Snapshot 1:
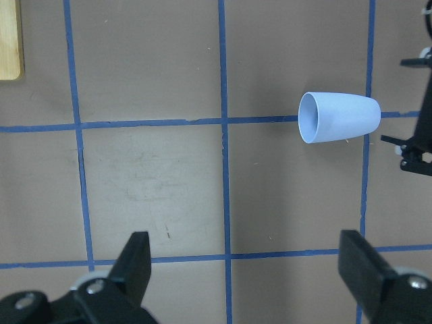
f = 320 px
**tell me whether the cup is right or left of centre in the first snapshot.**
Right.

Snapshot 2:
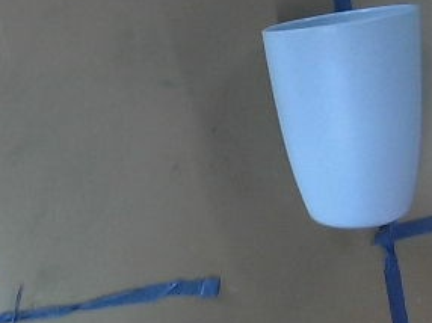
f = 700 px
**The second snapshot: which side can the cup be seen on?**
Right.

